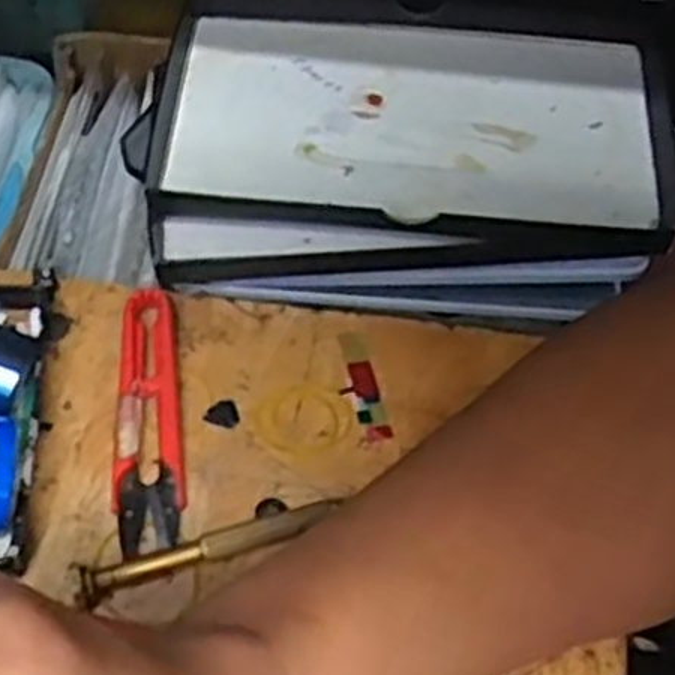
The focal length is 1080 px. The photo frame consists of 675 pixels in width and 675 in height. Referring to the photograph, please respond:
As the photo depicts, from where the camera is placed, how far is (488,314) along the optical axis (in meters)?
0.432

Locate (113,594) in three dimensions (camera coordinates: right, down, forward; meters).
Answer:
(-0.071, 0.081, 0.350)

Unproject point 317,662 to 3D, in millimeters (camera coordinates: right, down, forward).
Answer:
(-4, 72, 247)

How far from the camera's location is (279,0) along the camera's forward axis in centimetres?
44.5

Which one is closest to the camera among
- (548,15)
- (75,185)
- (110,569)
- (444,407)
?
(110,569)

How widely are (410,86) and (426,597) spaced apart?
0.773 feet

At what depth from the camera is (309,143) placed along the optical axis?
41.9cm

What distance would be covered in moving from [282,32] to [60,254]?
0.540ft

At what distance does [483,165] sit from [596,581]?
179mm

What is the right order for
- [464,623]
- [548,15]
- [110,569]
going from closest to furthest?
[464,623] → [110,569] → [548,15]

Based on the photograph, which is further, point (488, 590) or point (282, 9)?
point (282, 9)

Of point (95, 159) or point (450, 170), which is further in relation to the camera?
point (95, 159)

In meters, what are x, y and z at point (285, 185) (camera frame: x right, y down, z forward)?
(-0.020, -0.058, 0.409)

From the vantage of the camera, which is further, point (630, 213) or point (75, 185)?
point (75, 185)

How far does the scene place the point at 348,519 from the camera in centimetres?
28.9

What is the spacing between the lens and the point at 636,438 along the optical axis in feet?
1.020

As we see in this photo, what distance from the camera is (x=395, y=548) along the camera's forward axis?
0.273 meters

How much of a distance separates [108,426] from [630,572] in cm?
18.1

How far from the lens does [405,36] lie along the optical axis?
441mm

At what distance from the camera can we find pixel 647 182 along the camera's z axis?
0.409m

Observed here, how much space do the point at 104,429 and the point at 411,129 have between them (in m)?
0.165

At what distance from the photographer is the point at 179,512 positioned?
0.364 metres

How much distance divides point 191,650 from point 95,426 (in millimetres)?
159
